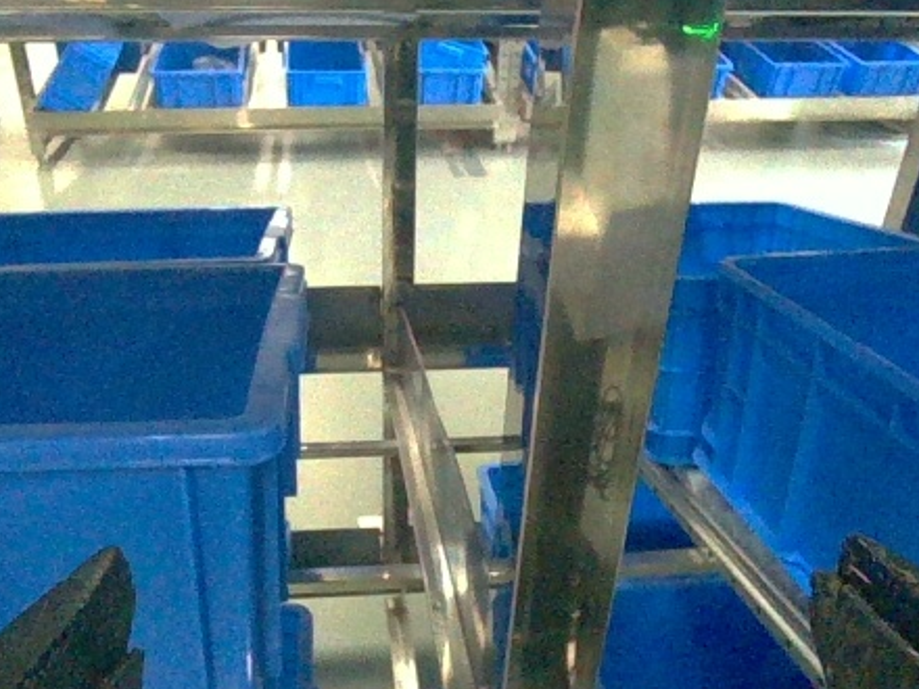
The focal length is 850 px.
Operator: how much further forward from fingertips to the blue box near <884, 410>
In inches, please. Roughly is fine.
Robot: 12
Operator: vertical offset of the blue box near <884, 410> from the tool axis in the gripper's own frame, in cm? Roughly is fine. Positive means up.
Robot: -18
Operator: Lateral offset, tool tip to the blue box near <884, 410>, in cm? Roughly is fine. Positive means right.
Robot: 25
